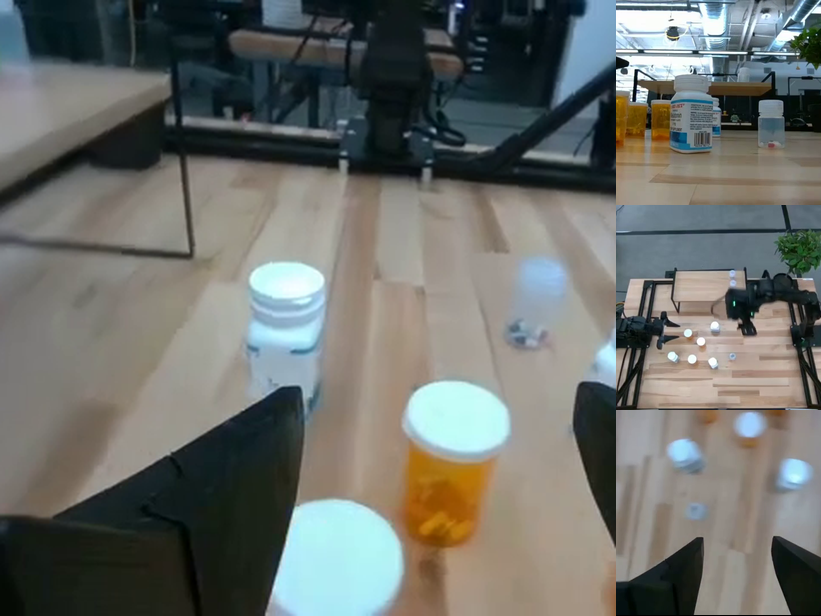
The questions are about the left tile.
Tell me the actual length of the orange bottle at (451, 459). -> Around 7.6 centimetres, longest side.
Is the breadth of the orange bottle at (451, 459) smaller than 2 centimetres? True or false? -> false
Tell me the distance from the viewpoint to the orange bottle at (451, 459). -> It's roughly 22.2 centimetres from the lens.
